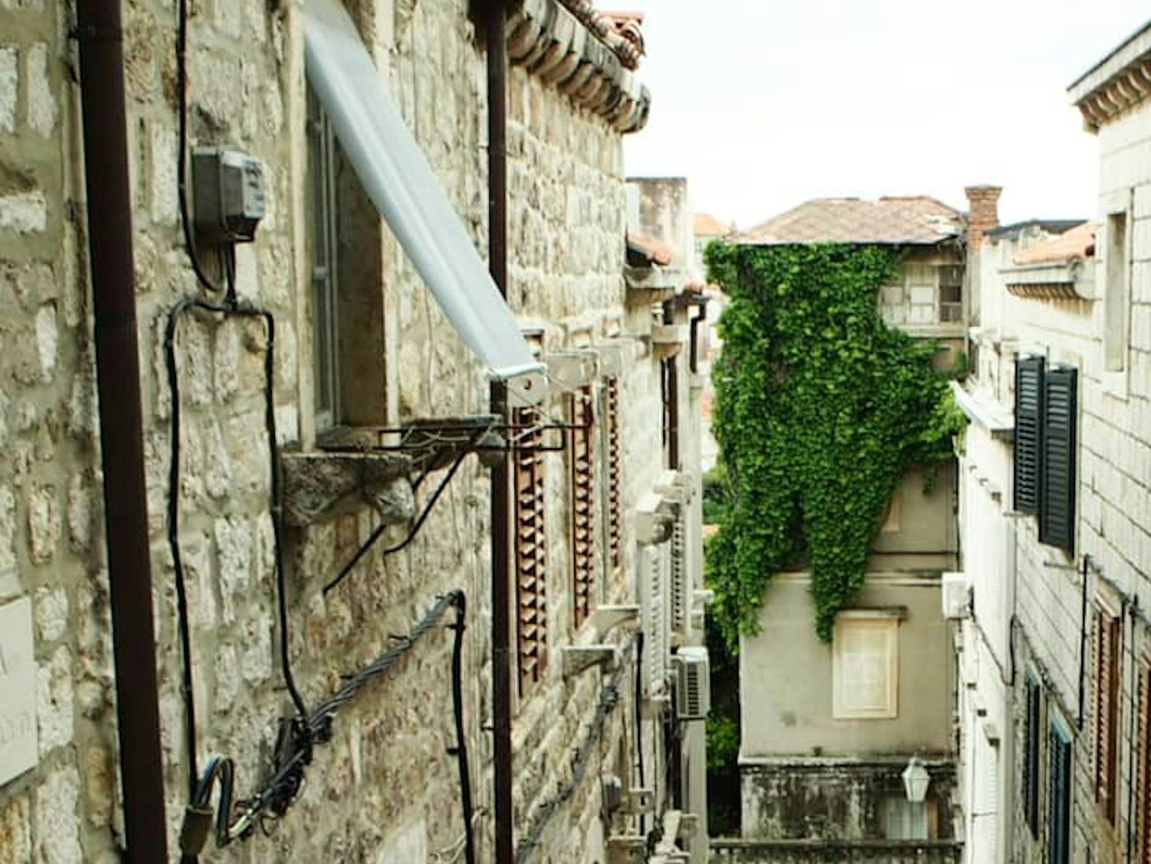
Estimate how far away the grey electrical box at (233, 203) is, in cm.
496.9
